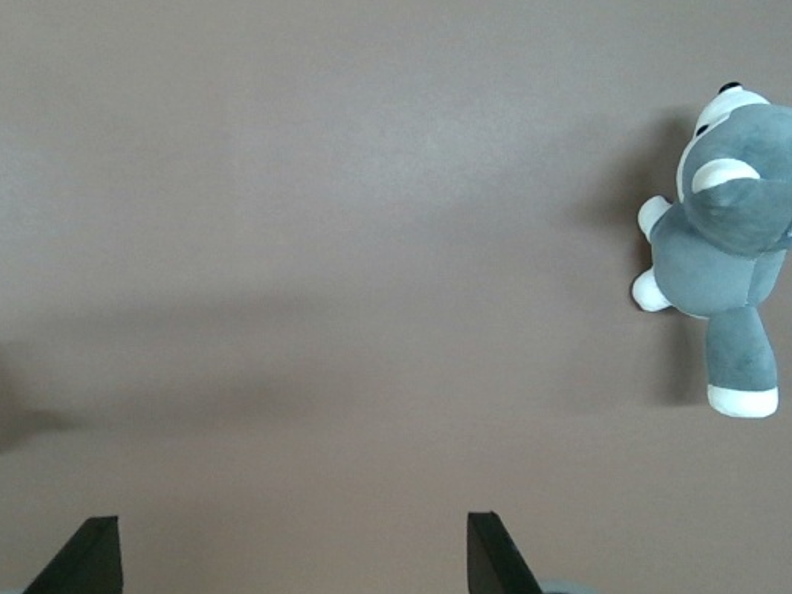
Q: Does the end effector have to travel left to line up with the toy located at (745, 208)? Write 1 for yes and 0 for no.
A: 0
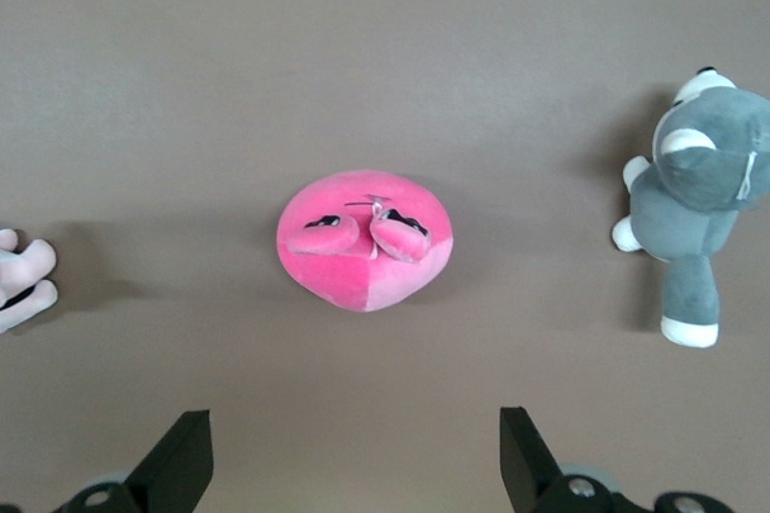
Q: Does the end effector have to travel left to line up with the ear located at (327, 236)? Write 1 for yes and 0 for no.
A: 1
